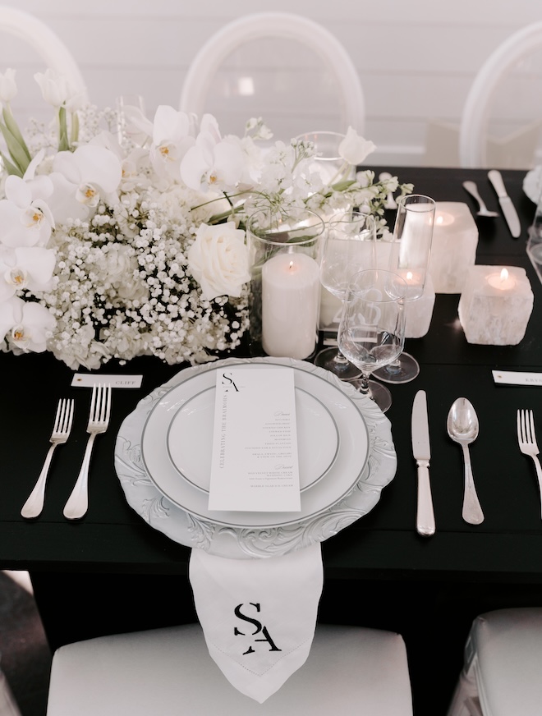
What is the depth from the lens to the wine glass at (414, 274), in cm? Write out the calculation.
Opposite edges: (420, 194), (395, 384)
True size across the view ≈ 32.8 cm
Size in the image = √((420 - 395)² + (384 - 194)²) = 192 px
Focal length ≈ 660 px
Distance from the camera = focal length × true size / size in the image = 660 × 32.8 / 192 = 112.7 cm
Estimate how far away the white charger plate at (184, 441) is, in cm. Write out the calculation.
Opposite edges: (114, 457), (396, 457)
True size across the view ≈ 36.3 cm
Size in the image = 396 - 114 = 282 px
Distance from the camera = focal length × true size / size in the image = 660 × 36.3 / 282 = 85.0 cm
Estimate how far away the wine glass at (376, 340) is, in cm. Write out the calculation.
Opposite edges: (386, 270), (361, 393)
True size across the view ≈ 18.9 cm
Size in the image = √((386 - 361)² + (393 - 270)²) = 126 px
Distance from the camera = focal length × true size / size in the image = 660 × 18.9 / 126 = 99.0 cm
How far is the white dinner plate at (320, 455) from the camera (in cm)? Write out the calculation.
Opposite edges: (141, 448), (368, 448)
True size across the view ≈ 31.0 cm
Size in the image = 368 - 141 = 227 px
Distance from the camera = focal length × true size / size in the image = 660 × 31.0 / 227 = 90.1 cm
